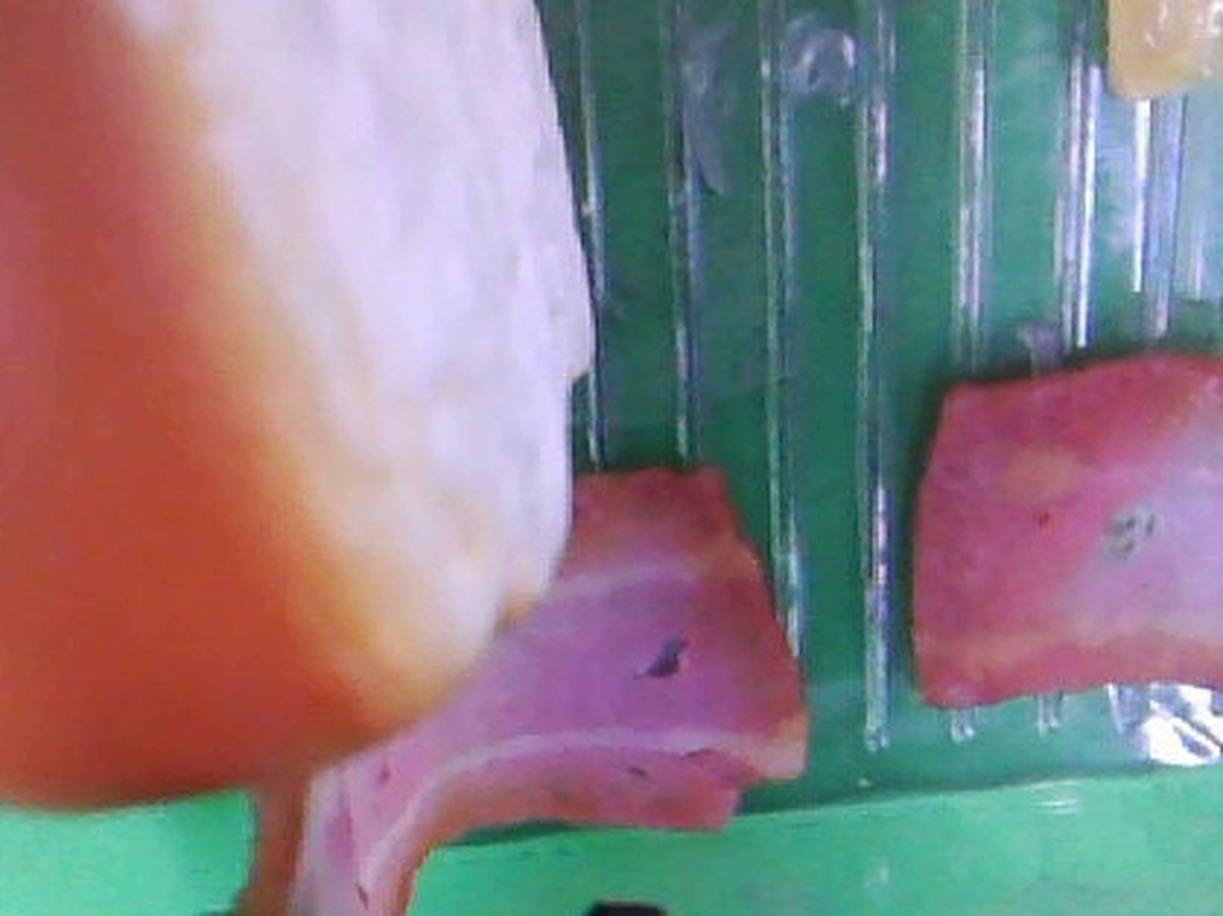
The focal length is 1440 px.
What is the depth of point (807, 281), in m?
0.170
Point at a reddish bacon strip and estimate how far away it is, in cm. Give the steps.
Pixel: (1133, 517)
Edges: (1135, 679), (1141, 359)
Span in the image = √((1141 - 1135)² + (679 - 359)²) = 320 px
Actual span ≈ 4.2 cm
Depth = focal length · actual span / span in the image = 1440 · 4.2 / 320 = 18.9 cm
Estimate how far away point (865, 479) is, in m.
0.178
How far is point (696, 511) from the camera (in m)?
0.177
